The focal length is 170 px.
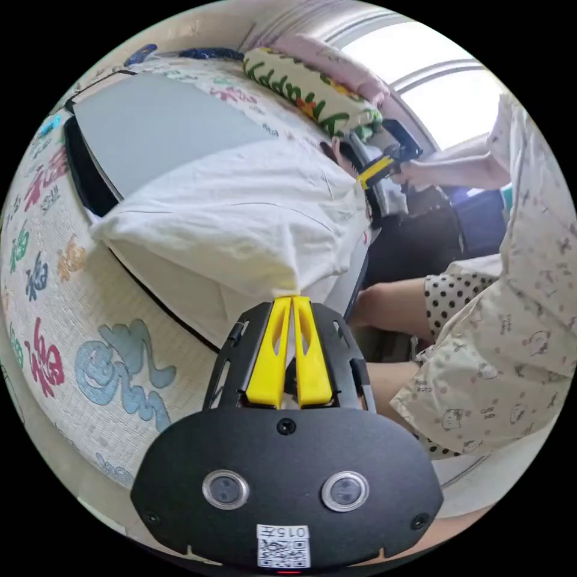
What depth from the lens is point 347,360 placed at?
74 millimetres

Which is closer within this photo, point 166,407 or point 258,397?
point 258,397

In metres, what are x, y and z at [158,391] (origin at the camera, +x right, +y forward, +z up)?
(-0.179, 0.166, -0.131)

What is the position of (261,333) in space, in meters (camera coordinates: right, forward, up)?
(-0.015, 0.088, -0.020)

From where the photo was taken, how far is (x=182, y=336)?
0.665 ft

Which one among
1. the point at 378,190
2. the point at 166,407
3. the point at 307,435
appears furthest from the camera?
the point at 378,190

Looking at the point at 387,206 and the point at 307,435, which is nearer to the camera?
the point at 307,435

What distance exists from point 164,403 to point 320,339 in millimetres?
241

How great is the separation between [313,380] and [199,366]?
20.8 centimetres

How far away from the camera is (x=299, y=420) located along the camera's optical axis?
48 mm

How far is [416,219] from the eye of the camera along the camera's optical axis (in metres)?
0.70

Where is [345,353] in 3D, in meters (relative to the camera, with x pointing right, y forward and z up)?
(0.027, 0.077, -0.028)

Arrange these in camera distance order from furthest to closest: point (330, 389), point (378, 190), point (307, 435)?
1. point (378, 190)
2. point (330, 389)
3. point (307, 435)

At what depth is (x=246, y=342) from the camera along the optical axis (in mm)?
83

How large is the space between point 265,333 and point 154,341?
0.640 feet

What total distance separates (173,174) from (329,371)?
1.119 feet

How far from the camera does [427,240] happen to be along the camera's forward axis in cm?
66.9

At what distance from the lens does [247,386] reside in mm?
65

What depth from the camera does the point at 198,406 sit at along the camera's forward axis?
0.19 m

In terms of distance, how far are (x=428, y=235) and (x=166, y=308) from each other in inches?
40.76

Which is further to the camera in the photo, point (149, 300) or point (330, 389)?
point (149, 300)

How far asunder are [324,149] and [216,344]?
77.3cm

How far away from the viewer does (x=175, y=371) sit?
0.616 ft
